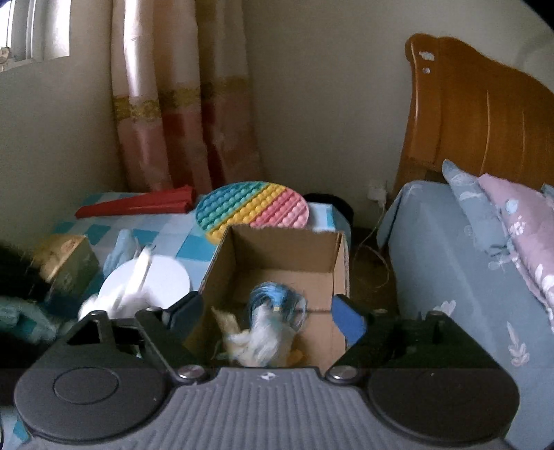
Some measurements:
The segment joining the gold box located at x=65, y=260 and the white round disc located at x=162, y=277 has a length of 16.3 cm.
From the look of it, the rainbow bubble mat located at x=252, y=211 is 43.0 cm from the camera.
The photo places the gold box located at x=65, y=260 at a depth of 25.4 cm.
The difference in camera distance, the white round disc located at x=162, y=277 minus the spot at x=458, y=385, is 18.3 cm.
The spot at x=458, y=385 and the spot at x=384, y=286 are 104.5 cm apart.
